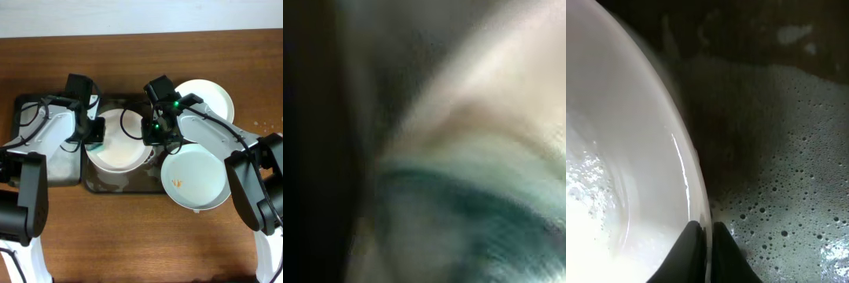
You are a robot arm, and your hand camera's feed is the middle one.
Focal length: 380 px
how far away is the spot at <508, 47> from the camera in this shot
87 millimetres
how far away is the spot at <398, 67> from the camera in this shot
87 millimetres
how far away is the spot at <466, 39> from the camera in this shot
86 millimetres
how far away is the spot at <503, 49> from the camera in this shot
87 millimetres
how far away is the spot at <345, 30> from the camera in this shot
85 millimetres
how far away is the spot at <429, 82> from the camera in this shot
88 millimetres
